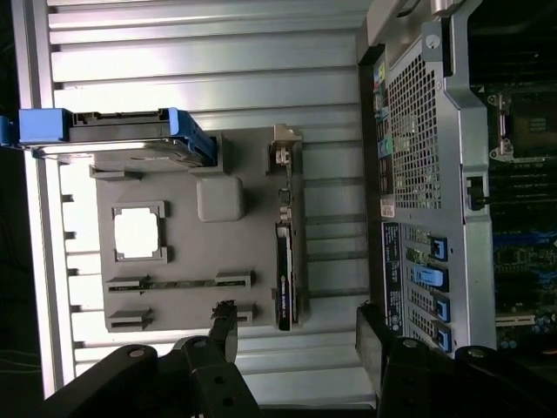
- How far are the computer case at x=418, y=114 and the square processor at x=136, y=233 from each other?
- The distance of the computer case at x=418, y=114 from the square processor at x=136, y=233 is about 28.0 centimetres.
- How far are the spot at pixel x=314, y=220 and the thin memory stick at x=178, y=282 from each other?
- The distance of the spot at pixel x=314, y=220 from the thin memory stick at x=178, y=282 is about 15.7 centimetres.
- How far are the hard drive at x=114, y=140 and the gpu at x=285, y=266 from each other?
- The distance of the hard drive at x=114, y=140 from the gpu at x=285, y=266 is about 16.0 centimetres.
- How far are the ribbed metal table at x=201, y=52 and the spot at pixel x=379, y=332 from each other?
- The distance of the ribbed metal table at x=201, y=52 from the spot at pixel x=379, y=332 is about 34.4 centimetres.
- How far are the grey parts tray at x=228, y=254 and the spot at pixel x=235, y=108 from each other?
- The distance of the grey parts tray at x=228, y=254 from the spot at pixel x=235, y=108 is about 15.6 centimetres.
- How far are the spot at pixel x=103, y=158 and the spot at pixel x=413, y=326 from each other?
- The distance of the spot at pixel x=103, y=158 from the spot at pixel x=413, y=326 is about 30.9 centimetres.
